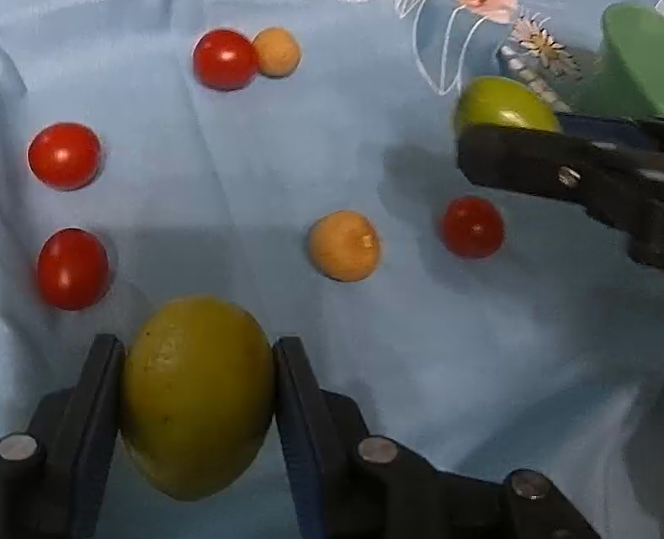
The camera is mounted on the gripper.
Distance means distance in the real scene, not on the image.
range the spot at (553, 224) to the spot at (379, 418)	13.8 cm
the spot at (485, 166) or the spot at (187, 194) in front	the spot at (485, 166)
distance between the spot at (395, 203) and the spot at (485, 166)	8.8 cm
the spot at (571, 75) depth	33.9 cm
